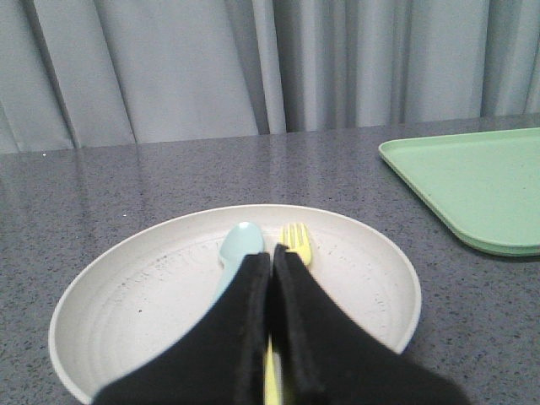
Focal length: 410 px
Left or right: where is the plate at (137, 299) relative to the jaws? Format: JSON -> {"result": "left"}
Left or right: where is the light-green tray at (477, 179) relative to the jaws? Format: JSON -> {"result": "right"}
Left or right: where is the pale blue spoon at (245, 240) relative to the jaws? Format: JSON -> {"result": "left"}
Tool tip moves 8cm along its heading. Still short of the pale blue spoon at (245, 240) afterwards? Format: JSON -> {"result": true}
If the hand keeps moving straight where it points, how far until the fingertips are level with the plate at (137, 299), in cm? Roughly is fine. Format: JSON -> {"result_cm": 13}
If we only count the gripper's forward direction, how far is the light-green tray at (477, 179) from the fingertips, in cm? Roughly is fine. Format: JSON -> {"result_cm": 29}
